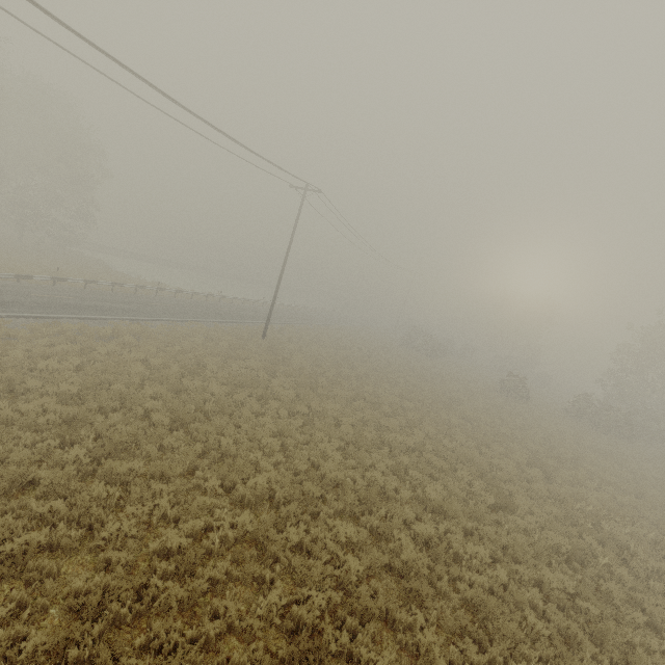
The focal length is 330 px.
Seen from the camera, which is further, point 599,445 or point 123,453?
point 599,445

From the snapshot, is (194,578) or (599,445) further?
(599,445)

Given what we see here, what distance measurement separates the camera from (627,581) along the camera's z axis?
9.61m

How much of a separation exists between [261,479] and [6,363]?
31.5 ft

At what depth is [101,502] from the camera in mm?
6824

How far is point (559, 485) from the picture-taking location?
15.2 meters

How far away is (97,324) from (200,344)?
19.0 ft

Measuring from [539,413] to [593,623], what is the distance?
81.1ft

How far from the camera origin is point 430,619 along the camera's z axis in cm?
671

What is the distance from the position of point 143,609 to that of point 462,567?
713 cm

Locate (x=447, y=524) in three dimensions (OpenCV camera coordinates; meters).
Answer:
(3.39, 5.66, 9.81)

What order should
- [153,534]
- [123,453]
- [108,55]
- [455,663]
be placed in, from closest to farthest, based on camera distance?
1. [455,663]
2. [153,534]
3. [123,453]
4. [108,55]

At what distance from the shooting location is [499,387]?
34.5m

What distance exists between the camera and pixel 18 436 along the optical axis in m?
8.44

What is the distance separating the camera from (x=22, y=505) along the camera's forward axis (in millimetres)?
6754

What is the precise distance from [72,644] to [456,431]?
16711mm

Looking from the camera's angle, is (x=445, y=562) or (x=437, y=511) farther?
(x=437, y=511)

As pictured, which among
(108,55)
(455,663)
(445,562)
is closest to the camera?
(455,663)

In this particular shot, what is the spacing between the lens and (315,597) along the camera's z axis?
20.3ft

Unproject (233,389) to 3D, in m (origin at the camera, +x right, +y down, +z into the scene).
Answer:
(-4.47, 2.55, 14.98)
